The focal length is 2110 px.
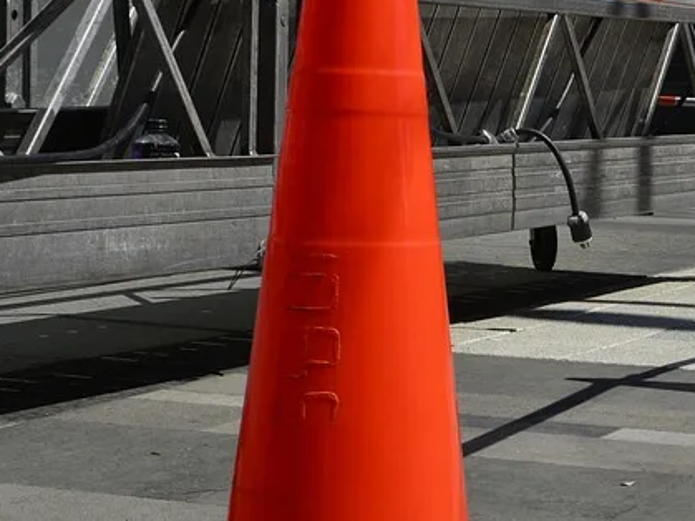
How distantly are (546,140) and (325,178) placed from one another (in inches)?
229

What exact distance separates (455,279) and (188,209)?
4258 millimetres

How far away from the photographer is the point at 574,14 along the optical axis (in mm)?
9522

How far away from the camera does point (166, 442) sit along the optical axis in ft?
20.2

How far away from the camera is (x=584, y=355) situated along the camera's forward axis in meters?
8.00

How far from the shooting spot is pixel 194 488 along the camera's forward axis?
5500mm

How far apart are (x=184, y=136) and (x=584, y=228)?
1925 millimetres

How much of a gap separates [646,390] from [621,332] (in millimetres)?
1637

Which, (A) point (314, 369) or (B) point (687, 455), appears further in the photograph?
(B) point (687, 455)

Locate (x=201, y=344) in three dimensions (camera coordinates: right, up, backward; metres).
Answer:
(-0.57, -0.33, -8.29)

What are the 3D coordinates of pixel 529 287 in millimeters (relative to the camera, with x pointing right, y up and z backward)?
(921, -139, -10613)

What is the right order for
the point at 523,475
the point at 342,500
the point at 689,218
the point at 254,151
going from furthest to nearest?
1. the point at 689,218
2. the point at 254,151
3. the point at 523,475
4. the point at 342,500

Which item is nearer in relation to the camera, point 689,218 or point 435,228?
point 435,228

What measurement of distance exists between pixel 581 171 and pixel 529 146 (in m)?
0.53

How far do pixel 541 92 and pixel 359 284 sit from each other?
25.9 ft

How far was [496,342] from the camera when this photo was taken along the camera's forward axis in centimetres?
836

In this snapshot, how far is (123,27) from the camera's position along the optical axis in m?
7.84

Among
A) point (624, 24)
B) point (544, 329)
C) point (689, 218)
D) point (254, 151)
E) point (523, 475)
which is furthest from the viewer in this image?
point (689, 218)

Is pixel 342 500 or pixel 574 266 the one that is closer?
pixel 342 500

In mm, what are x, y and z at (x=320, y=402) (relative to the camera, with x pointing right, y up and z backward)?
(-38, -208, -3100)

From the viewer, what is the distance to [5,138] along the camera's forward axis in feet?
28.8

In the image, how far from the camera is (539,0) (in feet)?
29.9

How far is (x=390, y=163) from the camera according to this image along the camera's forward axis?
3.17 metres
